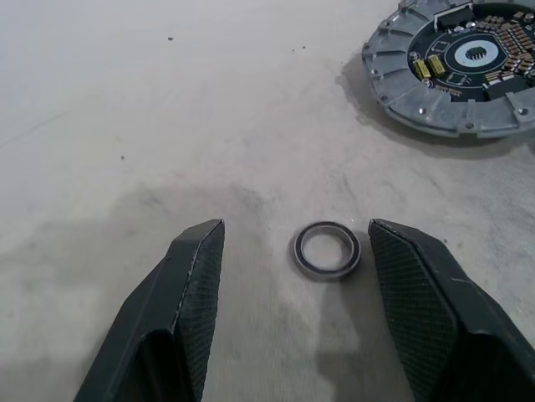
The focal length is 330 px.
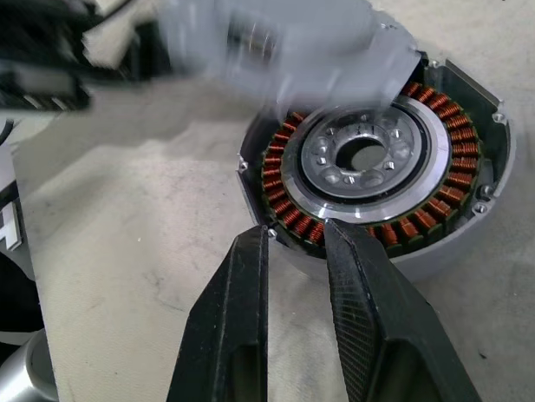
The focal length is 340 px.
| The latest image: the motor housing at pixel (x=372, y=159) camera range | 13.1 cm |
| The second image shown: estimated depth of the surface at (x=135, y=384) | 14.6 cm |
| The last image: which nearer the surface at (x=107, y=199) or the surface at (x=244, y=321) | The surface at (x=244, y=321) |
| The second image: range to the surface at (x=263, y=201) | 13.8 cm |
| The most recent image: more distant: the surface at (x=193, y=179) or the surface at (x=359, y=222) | The surface at (x=193, y=179) |
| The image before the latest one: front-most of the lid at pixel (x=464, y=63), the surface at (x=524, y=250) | The surface at (x=524, y=250) |
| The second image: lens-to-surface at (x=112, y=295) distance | 17.3 cm |
